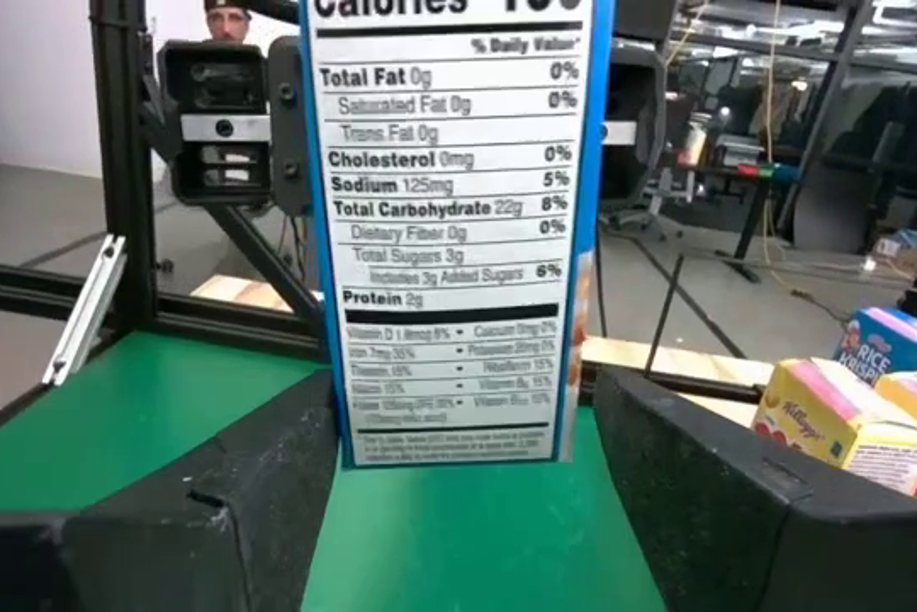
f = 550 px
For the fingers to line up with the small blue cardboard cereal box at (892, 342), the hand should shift 12.8 in to the right.
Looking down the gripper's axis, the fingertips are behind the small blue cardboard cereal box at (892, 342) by 10.4 in.
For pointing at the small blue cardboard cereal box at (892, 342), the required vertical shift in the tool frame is down.
